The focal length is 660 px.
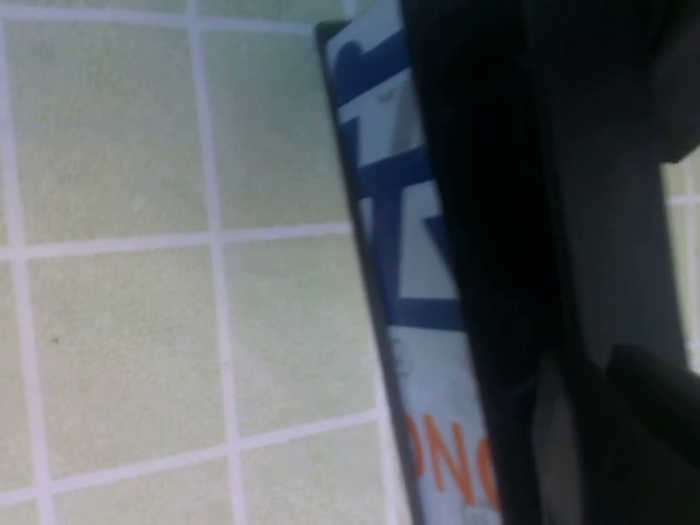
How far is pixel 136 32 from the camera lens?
0.147 m

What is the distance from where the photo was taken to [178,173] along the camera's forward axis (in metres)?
0.151

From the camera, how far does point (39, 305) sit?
0.459ft

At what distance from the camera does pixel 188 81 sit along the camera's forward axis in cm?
15.2

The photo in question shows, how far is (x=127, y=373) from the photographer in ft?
0.481

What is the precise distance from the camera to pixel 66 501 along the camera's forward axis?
0.146 meters

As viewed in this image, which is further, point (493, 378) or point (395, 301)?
point (395, 301)

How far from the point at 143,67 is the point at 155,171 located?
0.023 metres

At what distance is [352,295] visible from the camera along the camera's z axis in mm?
171

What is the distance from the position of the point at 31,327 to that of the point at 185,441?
42mm

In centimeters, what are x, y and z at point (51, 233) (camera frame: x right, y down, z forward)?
(-6.2, -0.9, 14.0)

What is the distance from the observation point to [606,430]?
0.085 m

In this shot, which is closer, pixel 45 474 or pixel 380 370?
pixel 45 474

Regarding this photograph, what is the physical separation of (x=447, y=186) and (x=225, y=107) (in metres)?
0.058

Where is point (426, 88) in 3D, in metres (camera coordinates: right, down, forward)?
(0.016, -0.038, 0.134)

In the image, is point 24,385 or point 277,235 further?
point 277,235
